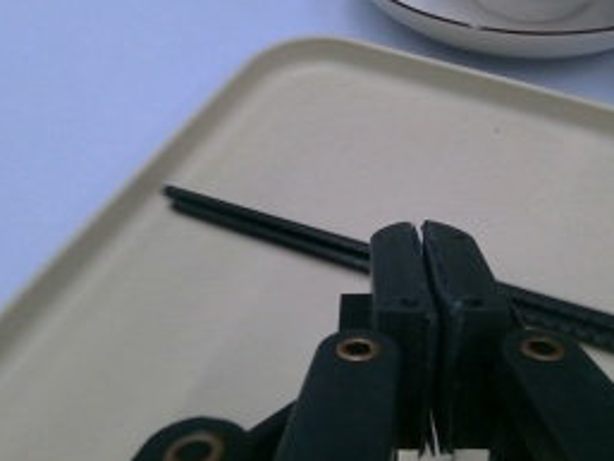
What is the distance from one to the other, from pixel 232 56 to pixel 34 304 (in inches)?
5.53

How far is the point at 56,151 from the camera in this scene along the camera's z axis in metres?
0.229

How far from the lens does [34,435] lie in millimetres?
158

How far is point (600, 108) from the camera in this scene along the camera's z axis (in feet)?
0.611

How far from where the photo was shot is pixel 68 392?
0.164 meters

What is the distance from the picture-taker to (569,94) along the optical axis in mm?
192

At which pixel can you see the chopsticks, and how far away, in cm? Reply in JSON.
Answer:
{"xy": [263, 228], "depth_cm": 18.7}

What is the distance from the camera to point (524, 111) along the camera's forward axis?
0.659 feet

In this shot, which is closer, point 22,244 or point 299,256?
point 299,256

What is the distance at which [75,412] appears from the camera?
16.0cm

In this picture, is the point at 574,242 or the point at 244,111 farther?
the point at 244,111

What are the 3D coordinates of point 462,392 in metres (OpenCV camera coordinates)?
(0.021, 0.022, 0.069)

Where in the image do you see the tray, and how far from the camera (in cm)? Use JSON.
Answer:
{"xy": [156, 345], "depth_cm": 16.9}

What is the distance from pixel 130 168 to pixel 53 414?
0.098m

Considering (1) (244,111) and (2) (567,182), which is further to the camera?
(1) (244,111)

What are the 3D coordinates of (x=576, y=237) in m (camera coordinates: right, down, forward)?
(0.092, 0.002, 0.168)

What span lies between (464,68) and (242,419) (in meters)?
0.157

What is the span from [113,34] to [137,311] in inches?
6.50

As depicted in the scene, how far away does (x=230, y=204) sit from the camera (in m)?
0.195
